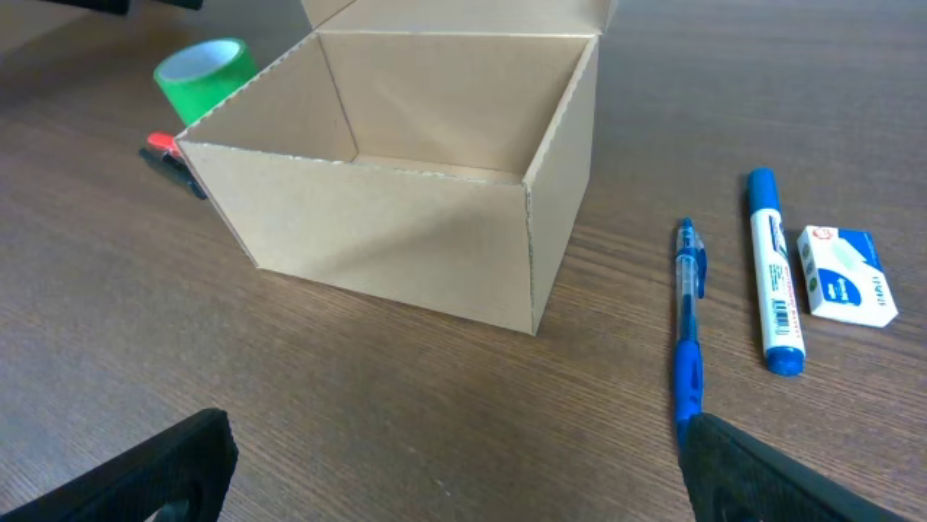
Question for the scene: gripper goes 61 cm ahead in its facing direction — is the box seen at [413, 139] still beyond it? no
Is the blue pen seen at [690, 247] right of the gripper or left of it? right
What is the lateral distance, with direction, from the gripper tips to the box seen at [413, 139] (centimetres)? 3.7 cm to the left
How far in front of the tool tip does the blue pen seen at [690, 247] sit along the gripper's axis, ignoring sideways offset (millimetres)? 173 mm
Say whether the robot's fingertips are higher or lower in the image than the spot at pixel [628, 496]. higher
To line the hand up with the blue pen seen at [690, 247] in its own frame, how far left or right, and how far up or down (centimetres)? 12.9 cm to the right and 3.2 cm down
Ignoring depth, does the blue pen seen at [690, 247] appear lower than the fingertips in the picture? no
